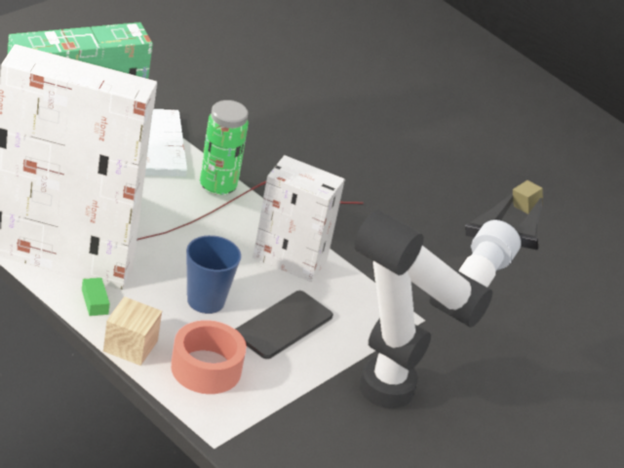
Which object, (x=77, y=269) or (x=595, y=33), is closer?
(x=77, y=269)

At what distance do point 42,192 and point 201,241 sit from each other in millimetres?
241

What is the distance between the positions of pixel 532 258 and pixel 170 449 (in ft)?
2.759

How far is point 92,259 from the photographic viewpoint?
2.667m

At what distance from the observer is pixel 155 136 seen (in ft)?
9.737

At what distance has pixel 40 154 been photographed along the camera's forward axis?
257.0cm

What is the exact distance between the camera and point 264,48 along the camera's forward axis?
10.641 feet

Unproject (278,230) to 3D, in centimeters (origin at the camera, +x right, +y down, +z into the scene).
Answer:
(-5.0, -0.5, 274.2)

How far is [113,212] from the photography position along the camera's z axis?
2.604 meters

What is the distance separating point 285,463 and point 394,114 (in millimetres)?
869

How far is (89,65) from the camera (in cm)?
252.1

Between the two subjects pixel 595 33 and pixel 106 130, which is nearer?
pixel 106 130

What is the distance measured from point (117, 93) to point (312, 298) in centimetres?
46.3

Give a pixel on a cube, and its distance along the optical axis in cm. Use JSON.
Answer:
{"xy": [526, 196], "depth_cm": 271.1}

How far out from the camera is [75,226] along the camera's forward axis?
103.77 inches

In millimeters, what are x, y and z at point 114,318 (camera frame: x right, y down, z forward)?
(-276, 118, 2554)

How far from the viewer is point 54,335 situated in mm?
3540

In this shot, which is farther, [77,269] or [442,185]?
[442,185]
